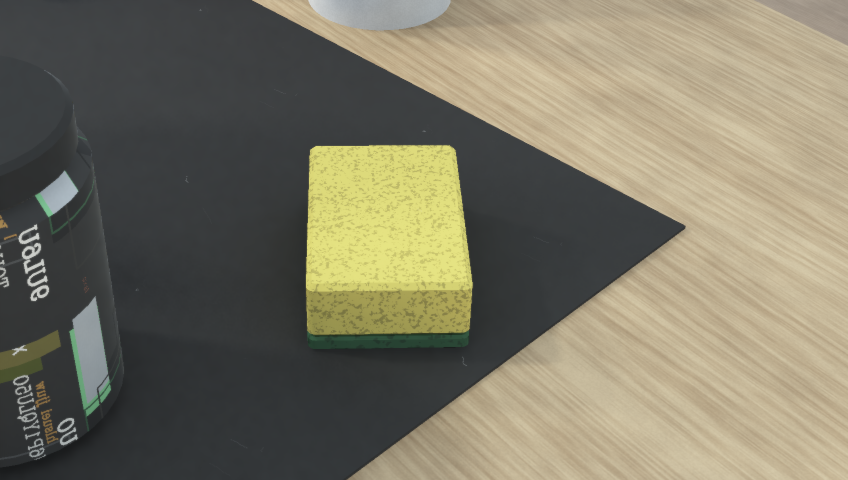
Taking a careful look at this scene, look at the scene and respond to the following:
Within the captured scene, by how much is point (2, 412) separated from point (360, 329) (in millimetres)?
126

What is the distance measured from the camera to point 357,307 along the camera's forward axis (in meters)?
0.460

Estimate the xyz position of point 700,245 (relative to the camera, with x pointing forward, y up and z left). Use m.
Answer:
(0.530, -0.002, -0.112)

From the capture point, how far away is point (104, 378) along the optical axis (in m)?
0.428

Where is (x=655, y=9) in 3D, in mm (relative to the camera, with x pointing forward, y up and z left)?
(690, 122, -122)

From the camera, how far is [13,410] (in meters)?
0.403

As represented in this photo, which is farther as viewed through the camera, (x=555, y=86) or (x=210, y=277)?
(x=555, y=86)

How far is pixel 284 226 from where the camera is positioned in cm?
52.9

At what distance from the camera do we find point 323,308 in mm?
459

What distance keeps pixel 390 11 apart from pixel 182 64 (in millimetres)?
108

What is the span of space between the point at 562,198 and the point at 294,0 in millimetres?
215

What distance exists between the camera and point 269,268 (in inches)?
19.99

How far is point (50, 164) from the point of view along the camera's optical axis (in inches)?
14.69

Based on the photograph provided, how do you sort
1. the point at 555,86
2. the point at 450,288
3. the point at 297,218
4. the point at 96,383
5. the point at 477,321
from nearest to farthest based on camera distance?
the point at 96,383 → the point at 450,288 → the point at 477,321 → the point at 297,218 → the point at 555,86

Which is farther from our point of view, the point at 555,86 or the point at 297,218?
the point at 555,86

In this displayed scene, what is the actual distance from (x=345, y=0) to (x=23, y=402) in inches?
12.49

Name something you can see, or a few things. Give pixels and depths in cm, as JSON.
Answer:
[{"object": "sponge", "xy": [386, 249], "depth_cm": 47.1}]

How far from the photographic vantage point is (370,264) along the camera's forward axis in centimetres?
46.4
